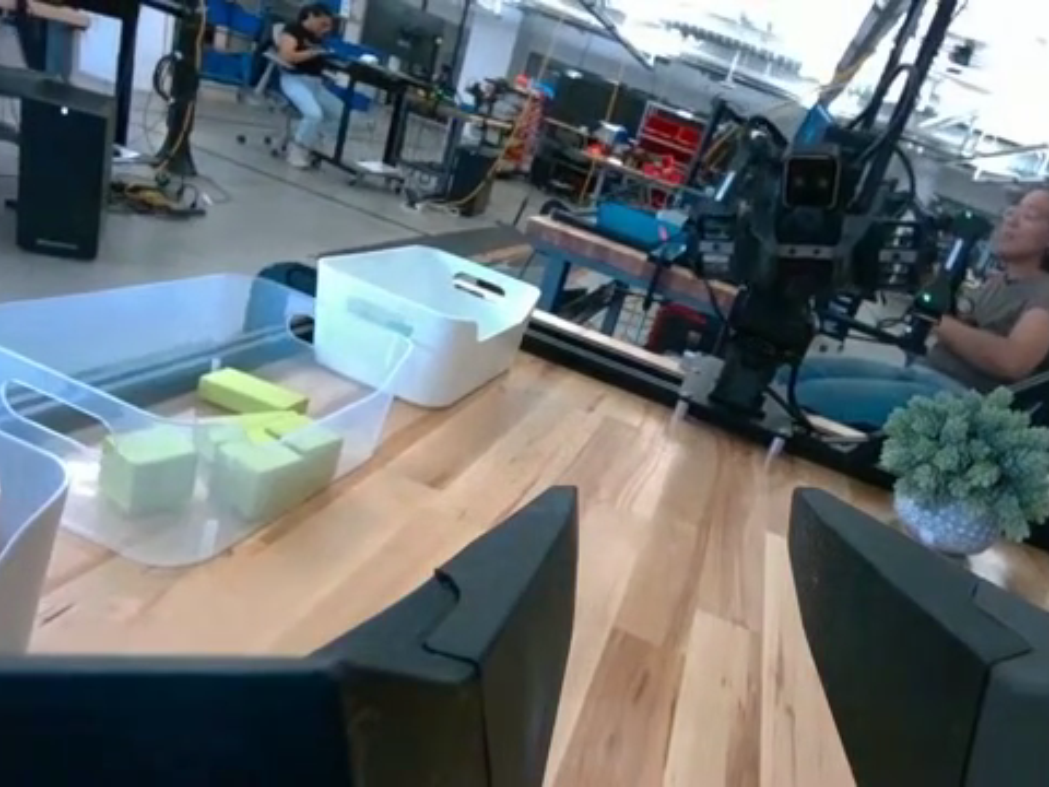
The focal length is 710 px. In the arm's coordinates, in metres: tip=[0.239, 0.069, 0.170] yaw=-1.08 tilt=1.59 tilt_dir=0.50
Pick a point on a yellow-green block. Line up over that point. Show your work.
Yellow-green block: at (149, 457)
Where the gripper would land: below the image
Gap right in the image ≈ -0.182 m
Gap up in the image ≈ 0.170 m
Image right, in the arm's axes = (cos(yaw), sin(yaw)) = (cos(-1.08), sin(-1.08)) = (0.471, -0.882)
Image up, in the arm's axes = (-sin(yaw), cos(yaw)) = (0.882, 0.471)
Move = gap right · image right + gap up · image up = -0.182 · (0.471, -0.882) + 0.170 · (0.882, 0.471) = (0.064, 0.241) m
New position = tip + move = (0.239, 0.069) + (0.064, 0.241) = (0.303, 0.310) m
Distance to move = √(0.064² + 0.241²) = 0.249 m
Lined up already (within 0.02 m)? 0.249 ≥ 0.02, so no
